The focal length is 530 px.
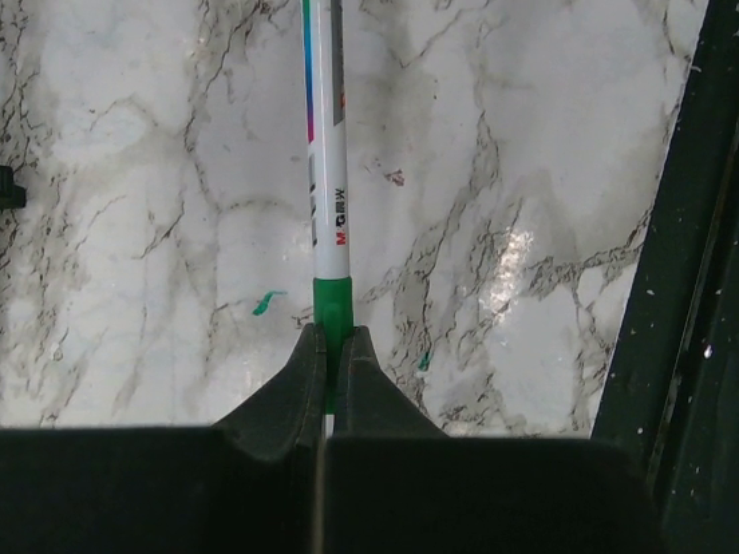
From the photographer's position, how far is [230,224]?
0.711ft

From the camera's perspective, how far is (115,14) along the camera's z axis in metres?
0.23

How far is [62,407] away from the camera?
20.6 centimetres

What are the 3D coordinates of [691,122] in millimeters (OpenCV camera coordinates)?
(142, -68, 230)

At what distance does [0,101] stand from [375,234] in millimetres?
171

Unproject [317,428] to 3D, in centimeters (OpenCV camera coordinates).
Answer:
(-0.8, 2.4, 8.2)

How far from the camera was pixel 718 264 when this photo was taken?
0.739ft

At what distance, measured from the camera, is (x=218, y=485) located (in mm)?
39

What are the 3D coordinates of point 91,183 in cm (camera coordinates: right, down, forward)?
(-11.7, -3.9, 21.7)

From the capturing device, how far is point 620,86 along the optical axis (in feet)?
0.76

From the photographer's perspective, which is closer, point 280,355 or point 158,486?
point 158,486

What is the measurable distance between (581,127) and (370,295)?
0.12 metres

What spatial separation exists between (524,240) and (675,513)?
12.6cm

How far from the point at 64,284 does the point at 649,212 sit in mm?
247

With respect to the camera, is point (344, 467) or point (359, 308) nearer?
point (344, 467)

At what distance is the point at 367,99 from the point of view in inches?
8.87

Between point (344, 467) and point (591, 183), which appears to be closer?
point (344, 467)

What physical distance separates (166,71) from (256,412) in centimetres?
19.0

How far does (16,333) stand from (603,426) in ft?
0.79

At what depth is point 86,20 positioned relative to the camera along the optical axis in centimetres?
22.5

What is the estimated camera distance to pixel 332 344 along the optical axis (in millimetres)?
134
